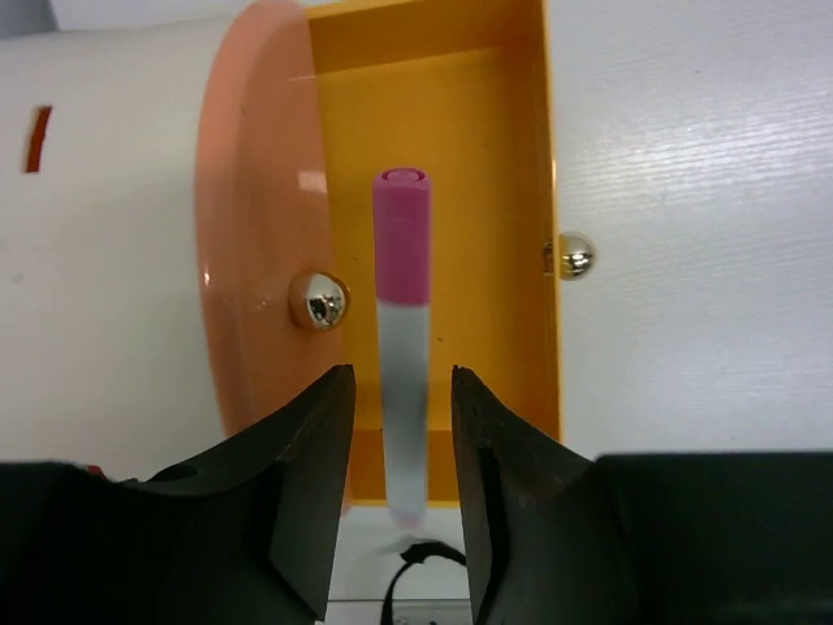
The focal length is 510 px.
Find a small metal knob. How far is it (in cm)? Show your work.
Location: (319, 296)
Edges: (289, 301), (348, 301)
Apparent size = 348 - 289 = 59 px
Actual size: about 2.0 cm
Depth = focal length * actual size / apparent size = 510 * 2.0 / 59 = 17.3 cm
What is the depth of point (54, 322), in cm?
15.1
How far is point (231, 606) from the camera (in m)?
0.065
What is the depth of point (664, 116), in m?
0.333
